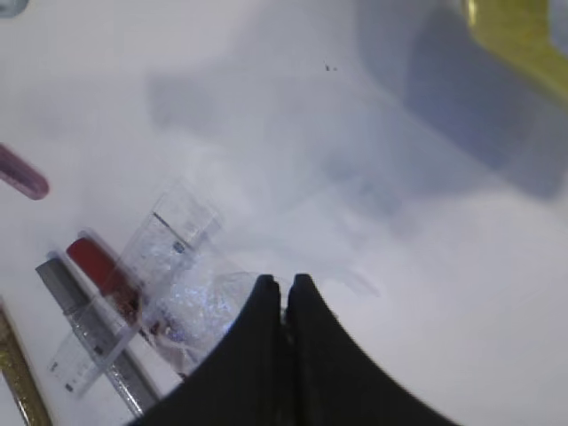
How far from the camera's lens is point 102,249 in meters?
0.24

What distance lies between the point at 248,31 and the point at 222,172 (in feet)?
0.20

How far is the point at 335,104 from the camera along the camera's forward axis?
16.3cm

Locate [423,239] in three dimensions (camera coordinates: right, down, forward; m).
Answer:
(0.054, 0.017, 0.170)

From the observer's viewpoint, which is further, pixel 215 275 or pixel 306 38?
pixel 215 275

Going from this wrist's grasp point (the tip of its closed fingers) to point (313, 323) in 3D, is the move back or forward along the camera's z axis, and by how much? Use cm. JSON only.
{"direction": "back", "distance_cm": 3.1}

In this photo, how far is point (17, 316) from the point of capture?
301 millimetres

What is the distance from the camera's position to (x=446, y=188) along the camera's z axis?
159 millimetres

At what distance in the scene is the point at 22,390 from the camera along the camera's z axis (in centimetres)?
30.9

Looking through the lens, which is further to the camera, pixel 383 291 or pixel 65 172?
pixel 65 172

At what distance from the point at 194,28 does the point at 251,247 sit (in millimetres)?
97

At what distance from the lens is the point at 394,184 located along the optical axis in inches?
6.55

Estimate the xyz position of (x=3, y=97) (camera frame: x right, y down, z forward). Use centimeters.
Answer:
(-14.7, -5.1, 22.9)

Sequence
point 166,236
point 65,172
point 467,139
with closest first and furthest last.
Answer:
point 467,139 < point 166,236 < point 65,172

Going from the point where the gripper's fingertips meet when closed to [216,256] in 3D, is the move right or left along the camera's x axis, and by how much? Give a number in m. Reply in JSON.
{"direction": "left", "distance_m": 0.033}

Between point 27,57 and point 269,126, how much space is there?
0.13 meters

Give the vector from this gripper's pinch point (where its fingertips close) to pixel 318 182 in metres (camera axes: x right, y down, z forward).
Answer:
(0.014, -0.031, 0.057)

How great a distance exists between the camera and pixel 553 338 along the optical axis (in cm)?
16.5

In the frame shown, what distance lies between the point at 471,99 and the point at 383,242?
6.4 centimetres

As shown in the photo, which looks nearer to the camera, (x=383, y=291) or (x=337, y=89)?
(x=337, y=89)

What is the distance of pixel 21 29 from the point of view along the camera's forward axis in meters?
0.21

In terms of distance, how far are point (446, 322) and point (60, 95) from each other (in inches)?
8.06

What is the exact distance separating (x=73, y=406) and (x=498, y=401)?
0.28m

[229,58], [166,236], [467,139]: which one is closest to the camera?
[467,139]

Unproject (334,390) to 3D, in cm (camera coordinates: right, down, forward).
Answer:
(0.8, 3.0, 6.8)

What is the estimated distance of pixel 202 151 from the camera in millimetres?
194

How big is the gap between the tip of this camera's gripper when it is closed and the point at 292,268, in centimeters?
7.8
